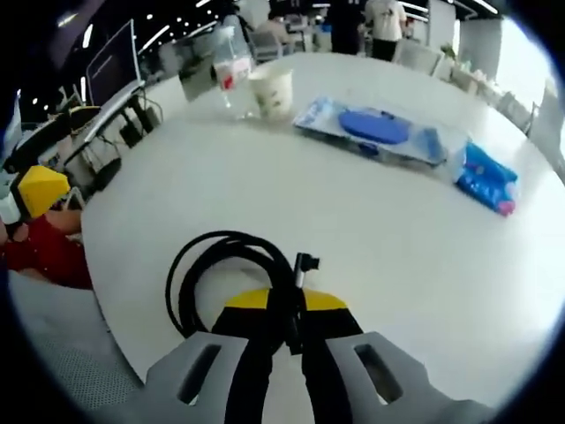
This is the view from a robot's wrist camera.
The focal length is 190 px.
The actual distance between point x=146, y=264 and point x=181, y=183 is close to 11.9cm.
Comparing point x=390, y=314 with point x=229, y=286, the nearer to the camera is point x=390, y=314.
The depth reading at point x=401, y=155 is 18.6cm.
